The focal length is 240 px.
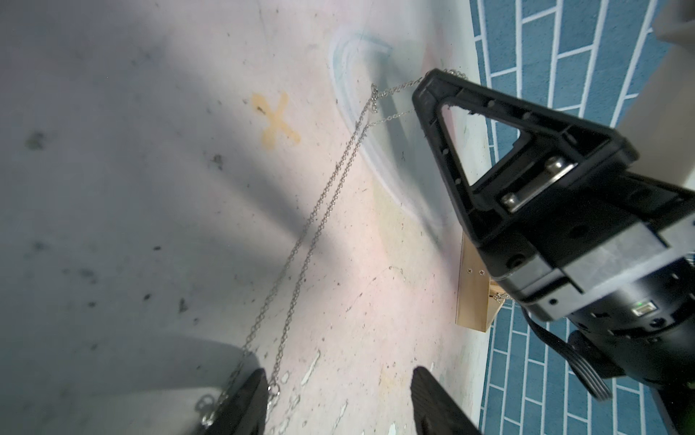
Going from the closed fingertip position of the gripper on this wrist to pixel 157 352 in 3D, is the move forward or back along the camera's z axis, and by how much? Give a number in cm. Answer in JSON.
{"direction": "back", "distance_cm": 2.8}

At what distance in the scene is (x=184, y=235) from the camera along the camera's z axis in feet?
0.234

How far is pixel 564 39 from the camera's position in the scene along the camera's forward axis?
12.49 inches

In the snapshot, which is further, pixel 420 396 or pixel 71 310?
pixel 420 396

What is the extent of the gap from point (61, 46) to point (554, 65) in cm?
50.6

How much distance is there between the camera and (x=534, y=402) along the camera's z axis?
0.621 meters

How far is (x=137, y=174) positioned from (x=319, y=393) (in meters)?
0.117

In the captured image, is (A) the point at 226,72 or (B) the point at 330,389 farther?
(B) the point at 330,389

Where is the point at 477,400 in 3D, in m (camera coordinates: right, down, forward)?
(0.337, 0.379, 0.591)

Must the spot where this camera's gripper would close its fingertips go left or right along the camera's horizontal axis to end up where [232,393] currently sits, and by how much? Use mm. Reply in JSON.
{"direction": "left", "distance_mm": 38}

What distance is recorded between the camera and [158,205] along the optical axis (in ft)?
0.217

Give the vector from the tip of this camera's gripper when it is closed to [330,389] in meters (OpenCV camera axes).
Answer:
(-0.005, 0.028, 0.036)

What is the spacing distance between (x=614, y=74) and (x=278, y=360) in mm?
534

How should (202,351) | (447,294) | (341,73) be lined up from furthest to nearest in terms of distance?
1. (447,294)
2. (341,73)
3. (202,351)

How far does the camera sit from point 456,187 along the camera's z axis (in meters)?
0.122

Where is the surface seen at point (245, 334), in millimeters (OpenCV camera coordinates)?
(-34, 34, 89)

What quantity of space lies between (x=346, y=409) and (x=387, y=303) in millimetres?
67

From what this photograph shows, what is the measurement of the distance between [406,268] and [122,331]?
0.582 ft

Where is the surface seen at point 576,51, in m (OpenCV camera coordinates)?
(0.316, -0.227, 0.326)

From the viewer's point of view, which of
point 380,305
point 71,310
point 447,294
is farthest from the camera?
point 447,294

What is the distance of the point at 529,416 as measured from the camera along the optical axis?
24.26 inches

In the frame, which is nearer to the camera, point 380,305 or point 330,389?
point 330,389

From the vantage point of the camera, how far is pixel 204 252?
0.076 meters

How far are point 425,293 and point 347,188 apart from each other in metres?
0.156

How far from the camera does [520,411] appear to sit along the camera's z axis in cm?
62.9

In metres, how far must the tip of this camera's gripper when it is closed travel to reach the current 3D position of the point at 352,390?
0.066

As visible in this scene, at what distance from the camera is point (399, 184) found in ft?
0.592
